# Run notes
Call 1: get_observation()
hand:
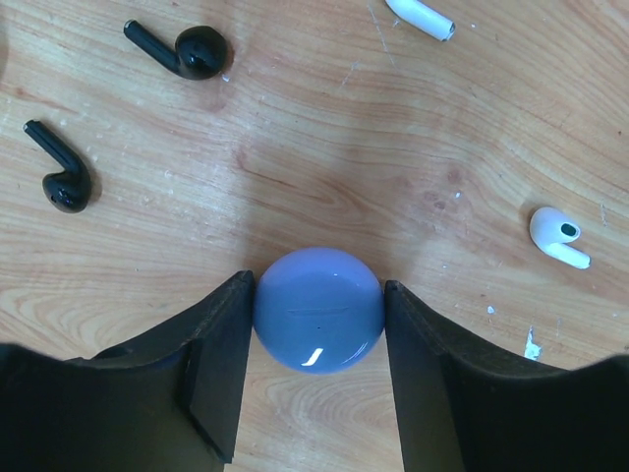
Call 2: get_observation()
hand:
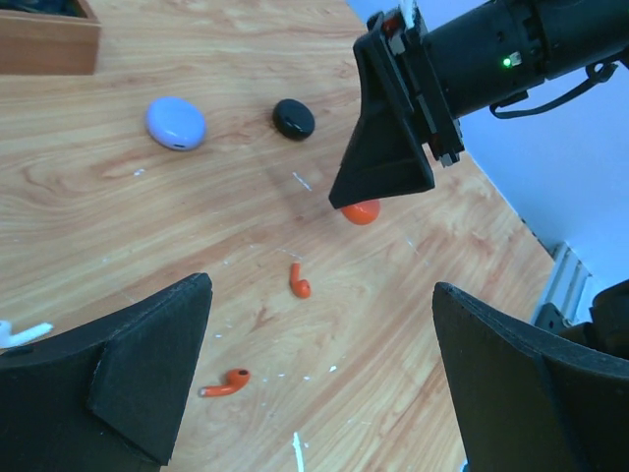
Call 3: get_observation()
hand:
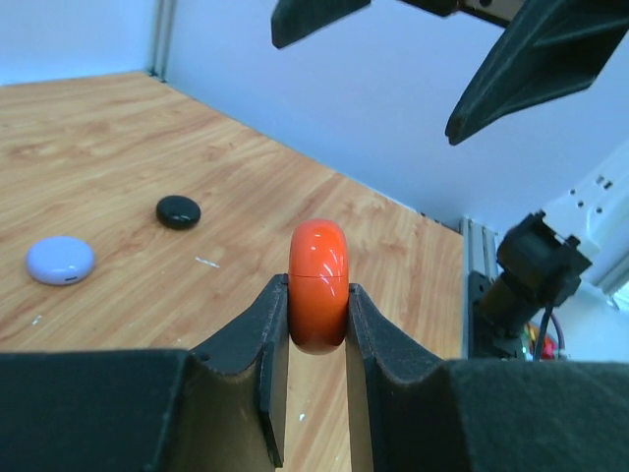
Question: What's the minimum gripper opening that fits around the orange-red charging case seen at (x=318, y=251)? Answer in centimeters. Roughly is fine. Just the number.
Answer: 2

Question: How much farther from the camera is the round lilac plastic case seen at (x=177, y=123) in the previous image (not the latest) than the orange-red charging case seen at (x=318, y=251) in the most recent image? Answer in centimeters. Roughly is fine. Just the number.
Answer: 19

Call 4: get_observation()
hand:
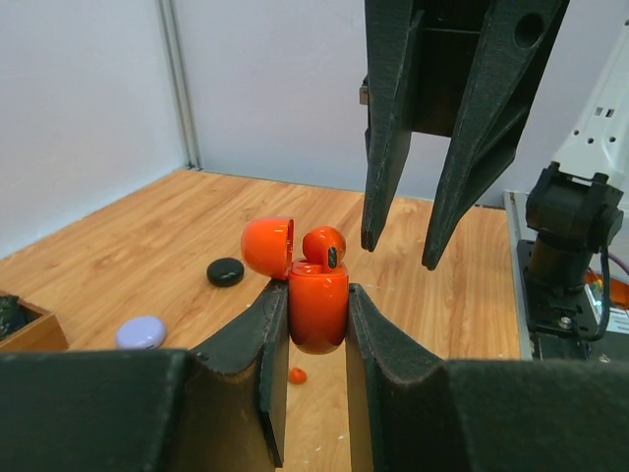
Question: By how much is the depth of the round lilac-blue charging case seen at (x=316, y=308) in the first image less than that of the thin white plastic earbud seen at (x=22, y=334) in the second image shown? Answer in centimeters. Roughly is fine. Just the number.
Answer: 8

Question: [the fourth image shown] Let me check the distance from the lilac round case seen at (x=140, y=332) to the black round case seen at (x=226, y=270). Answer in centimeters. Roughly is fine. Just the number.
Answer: 13

